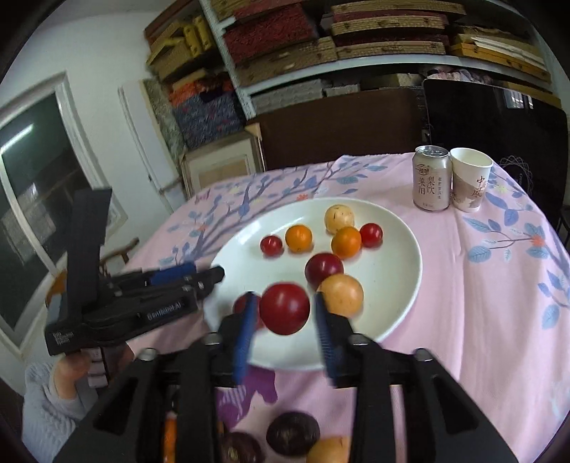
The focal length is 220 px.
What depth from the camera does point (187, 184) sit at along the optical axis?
1.38 metres

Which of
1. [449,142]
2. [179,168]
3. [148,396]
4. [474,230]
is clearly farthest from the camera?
[179,168]

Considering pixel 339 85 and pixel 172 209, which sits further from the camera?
pixel 172 209

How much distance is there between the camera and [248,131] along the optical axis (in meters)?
1.08

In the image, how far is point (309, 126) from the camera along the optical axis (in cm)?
98.7

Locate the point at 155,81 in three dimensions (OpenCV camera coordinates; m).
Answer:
(-0.936, -1.161, 1.035)

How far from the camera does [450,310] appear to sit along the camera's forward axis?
0.542 feet

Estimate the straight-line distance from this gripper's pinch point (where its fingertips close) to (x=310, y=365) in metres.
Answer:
0.06

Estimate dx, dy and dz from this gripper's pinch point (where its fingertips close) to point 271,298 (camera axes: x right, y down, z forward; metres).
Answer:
(-0.010, -0.006, -0.011)

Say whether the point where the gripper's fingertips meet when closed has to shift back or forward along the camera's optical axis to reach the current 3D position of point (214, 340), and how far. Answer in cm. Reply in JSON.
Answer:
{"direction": "back", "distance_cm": 5.3}

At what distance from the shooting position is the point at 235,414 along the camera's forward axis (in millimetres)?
155

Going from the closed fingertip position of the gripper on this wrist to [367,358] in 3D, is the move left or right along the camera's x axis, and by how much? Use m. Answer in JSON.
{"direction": "right", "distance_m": 0.027}

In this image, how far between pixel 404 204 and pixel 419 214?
0.04m

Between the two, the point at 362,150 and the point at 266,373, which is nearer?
the point at 266,373

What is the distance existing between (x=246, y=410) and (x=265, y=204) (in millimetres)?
371

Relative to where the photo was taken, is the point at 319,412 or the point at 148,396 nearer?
the point at 148,396

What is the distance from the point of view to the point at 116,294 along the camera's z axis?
0.13m

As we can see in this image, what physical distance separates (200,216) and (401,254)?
1.514 ft

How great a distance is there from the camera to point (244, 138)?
110.3 centimetres

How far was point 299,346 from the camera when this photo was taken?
191mm

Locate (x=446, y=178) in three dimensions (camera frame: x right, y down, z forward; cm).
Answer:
(23.1, -9.2, 24.4)

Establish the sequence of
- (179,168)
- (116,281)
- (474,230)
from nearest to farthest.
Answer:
(116,281)
(474,230)
(179,168)

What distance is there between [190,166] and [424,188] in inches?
55.81

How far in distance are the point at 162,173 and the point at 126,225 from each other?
1.447ft

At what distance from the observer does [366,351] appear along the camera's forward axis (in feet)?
0.23

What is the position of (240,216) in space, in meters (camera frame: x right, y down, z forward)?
(-0.095, -0.055, 0.441)

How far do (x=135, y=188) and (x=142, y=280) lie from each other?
1.29 metres
